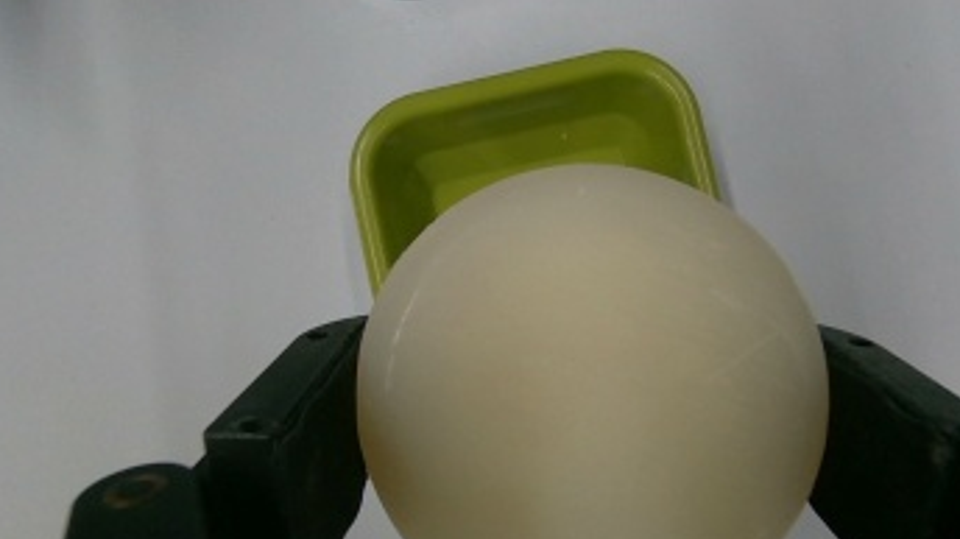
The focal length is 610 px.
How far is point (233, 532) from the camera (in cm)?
6.6
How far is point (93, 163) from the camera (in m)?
0.20
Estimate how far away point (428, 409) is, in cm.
7.7
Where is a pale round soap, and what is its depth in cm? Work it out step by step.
Position in the image: (595, 375)
Endpoints: (358, 397), (827, 397)
Size in pixels = 827 - 358 = 469 px
Physical size ≈ 6.2 cm
Distance = focal length × physical size / size in pixels = 610 × 6.2 / 469 = 8.1 cm
